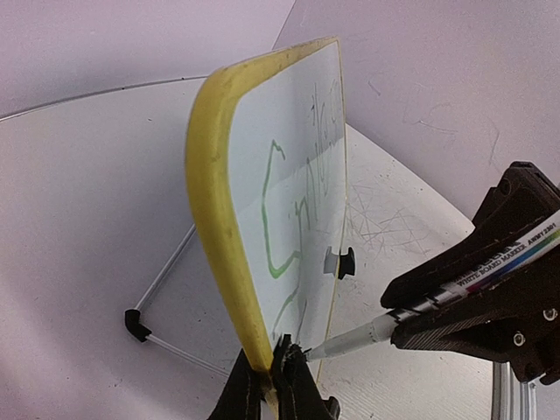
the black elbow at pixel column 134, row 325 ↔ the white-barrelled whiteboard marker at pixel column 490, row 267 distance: 8.5 in
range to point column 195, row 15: 18.9 in
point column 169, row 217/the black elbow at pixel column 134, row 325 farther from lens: point column 169, row 217
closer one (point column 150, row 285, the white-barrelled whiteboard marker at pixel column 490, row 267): the white-barrelled whiteboard marker at pixel column 490, row 267
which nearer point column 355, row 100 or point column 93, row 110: point column 93, row 110
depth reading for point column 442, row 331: 3.2 in
